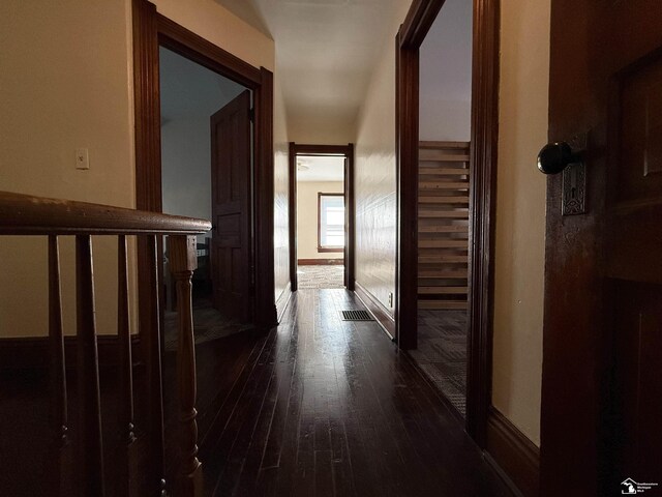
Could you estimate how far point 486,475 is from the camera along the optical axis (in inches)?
41.4

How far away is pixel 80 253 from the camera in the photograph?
1.85 ft

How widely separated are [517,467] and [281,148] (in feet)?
11.8

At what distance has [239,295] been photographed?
119 inches

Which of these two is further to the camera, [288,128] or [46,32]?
[288,128]

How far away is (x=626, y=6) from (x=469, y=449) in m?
1.32

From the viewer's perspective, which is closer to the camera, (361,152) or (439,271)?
(439,271)

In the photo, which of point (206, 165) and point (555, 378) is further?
point (206, 165)

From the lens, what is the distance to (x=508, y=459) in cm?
101

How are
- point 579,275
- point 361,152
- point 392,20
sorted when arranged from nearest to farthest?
point 579,275, point 392,20, point 361,152

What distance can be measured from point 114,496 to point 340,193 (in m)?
9.47

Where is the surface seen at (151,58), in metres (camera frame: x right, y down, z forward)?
(-1.11, -1.17, 1.96)

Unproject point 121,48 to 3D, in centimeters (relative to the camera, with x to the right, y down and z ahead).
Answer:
(-124, -119, 188)

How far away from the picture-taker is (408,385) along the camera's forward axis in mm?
1705

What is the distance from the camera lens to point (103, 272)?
6.28ft

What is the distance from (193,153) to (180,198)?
24.2 inches

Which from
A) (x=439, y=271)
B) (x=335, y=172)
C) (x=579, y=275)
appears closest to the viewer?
(x=579, y=275)

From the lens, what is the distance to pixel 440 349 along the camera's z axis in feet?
7.38

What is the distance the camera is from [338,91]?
3916 mm

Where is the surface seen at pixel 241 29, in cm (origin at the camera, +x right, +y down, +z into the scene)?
(-73, -178, 258)

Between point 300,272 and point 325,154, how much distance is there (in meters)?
3.69

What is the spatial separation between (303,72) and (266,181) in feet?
4.92

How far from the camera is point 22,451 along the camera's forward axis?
45.9 inches
